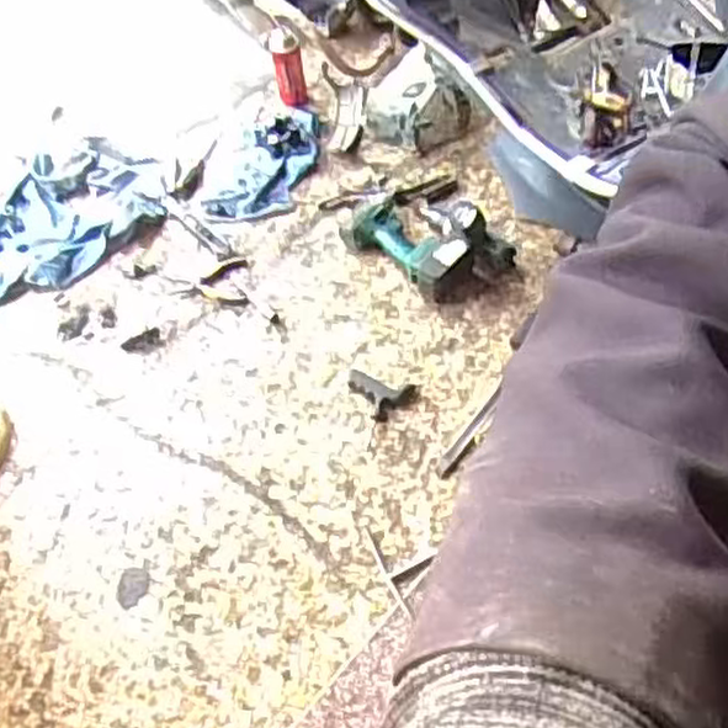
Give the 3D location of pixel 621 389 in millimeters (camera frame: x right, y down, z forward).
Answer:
(64, 6, 217)

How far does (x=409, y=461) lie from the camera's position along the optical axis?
147.3 cm

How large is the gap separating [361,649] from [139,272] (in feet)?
2.779

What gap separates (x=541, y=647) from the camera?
15.8cm

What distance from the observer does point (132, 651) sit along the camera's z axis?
1.316 m

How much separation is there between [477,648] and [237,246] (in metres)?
1.629

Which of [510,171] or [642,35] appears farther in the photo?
[510,171]

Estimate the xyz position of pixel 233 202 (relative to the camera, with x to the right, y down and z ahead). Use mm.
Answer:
(-265, -327, 1814)

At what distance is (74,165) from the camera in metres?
1.843

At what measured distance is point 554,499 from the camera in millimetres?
190

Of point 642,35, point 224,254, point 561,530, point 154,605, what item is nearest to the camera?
point 561,530

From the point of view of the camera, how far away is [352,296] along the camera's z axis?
1.666 m

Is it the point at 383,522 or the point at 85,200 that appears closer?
the point at 383,522

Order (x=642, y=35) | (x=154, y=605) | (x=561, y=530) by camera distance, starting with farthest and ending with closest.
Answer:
(x=642, y=35)
(x=154, y=605)
(x=561, y=530)

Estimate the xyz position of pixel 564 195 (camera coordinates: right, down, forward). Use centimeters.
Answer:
(39.6, -33.2, 175.0)

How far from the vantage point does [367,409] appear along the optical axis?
1.520 m

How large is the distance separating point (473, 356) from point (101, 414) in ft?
2.181

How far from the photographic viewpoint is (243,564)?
54.50 inches

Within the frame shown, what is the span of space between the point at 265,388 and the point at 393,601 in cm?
45.1

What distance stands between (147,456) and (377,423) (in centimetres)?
39.6

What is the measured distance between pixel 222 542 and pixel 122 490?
201mm

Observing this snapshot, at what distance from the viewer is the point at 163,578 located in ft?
4.521

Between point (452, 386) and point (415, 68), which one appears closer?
point (452, 386)
